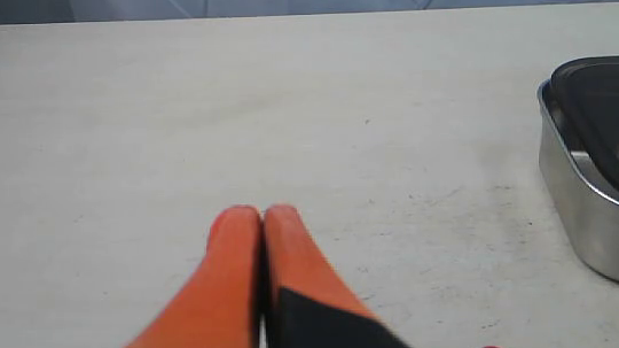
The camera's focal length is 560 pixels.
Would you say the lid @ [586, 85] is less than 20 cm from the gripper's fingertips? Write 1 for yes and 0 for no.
0
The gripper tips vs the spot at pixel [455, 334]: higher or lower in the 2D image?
higher
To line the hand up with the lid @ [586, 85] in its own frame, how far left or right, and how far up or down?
right by 21.0 cm, down by 4.8 cm
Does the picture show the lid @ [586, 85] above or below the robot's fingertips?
above
